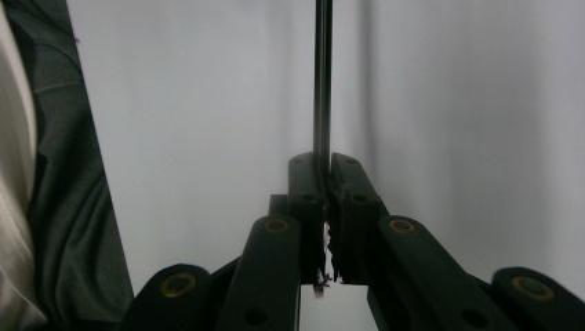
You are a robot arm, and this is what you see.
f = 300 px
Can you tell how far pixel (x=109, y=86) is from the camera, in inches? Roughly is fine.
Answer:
Depth: 7 in.
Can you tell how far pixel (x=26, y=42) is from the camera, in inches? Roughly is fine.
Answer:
Depth: 9 in.
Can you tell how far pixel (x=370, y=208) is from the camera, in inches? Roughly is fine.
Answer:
Depth: 3 in.
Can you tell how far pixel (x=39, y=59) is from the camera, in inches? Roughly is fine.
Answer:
Depth: 9 in.
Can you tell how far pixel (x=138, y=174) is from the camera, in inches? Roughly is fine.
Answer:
Depth: 7 in.
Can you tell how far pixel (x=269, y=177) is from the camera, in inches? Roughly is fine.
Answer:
Depth: 7 in.
